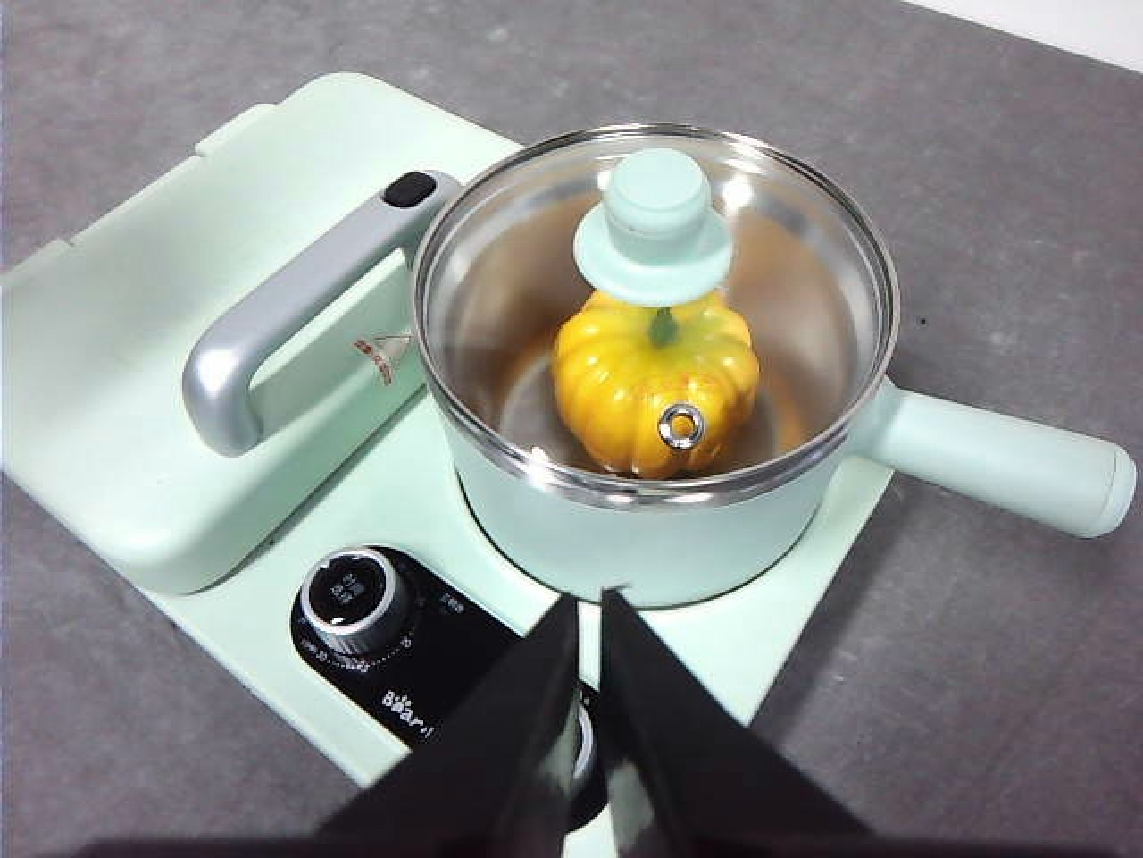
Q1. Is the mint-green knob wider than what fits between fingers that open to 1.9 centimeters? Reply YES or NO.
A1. YES

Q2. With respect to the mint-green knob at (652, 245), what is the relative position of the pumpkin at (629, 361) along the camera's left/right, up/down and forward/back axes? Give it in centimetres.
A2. 0.3 centimeters left; 2.9 centimeters down; 6.1 centimeters forward

